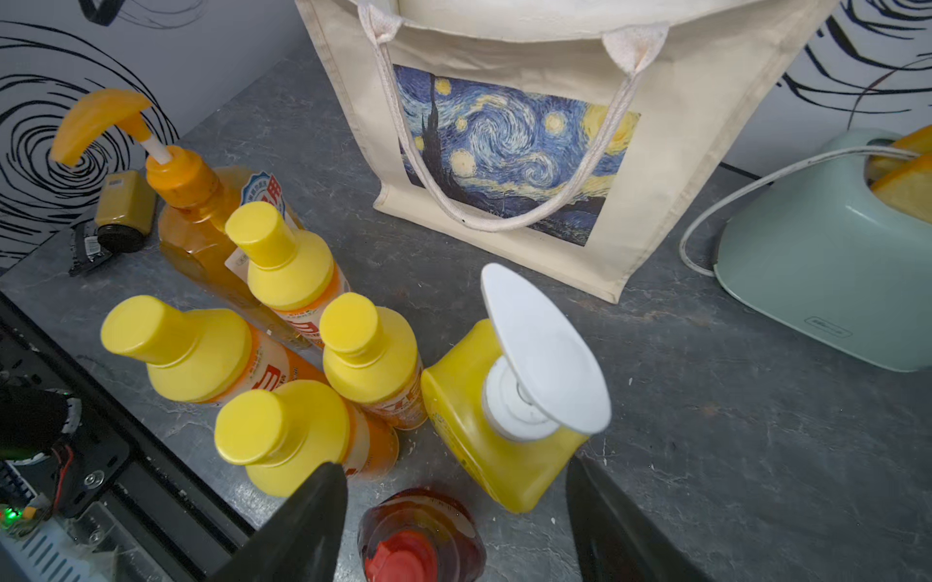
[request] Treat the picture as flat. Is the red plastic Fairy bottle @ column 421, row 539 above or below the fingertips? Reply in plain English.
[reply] In the picture, the red plastic Fairy bottle @ column 421, row 539 is below the fingertips.
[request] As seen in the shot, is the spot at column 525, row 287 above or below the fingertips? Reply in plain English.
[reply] The spot at column 525, row 287 appears above the fingertips in the shot.
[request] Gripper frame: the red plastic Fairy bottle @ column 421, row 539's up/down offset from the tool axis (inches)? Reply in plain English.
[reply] Relative to where the jaws point in the wrist view, the red plastic Fairy bottle @ column 421, row 539 is 3 inches down.
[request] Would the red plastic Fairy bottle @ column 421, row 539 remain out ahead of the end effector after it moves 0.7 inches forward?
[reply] yes
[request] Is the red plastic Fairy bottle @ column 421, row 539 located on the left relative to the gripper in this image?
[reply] yes
